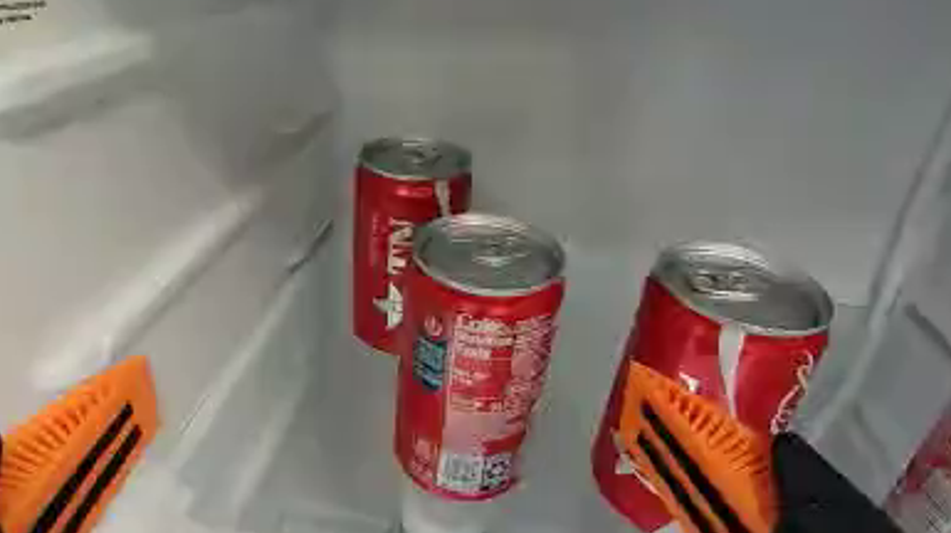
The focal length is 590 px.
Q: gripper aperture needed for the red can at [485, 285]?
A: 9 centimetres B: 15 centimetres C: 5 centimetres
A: C
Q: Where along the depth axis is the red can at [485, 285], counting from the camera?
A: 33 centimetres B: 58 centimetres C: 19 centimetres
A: C
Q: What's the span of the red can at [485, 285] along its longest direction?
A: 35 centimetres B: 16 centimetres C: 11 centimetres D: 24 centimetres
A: C
